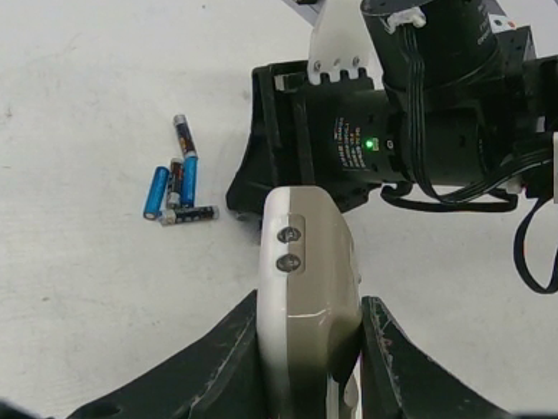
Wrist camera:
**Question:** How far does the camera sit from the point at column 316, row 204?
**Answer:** 13.0 centimeters or so.

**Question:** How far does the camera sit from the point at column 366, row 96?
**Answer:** 33.2 centimeters or so.

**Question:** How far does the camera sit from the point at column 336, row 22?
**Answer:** 33.8 centimeters or so.

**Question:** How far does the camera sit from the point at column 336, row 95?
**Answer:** 34.3 centimeters or so.

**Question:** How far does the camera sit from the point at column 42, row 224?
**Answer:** 38.0 centimeters or so.

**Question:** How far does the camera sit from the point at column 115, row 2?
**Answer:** 52.1 centimeters or so.

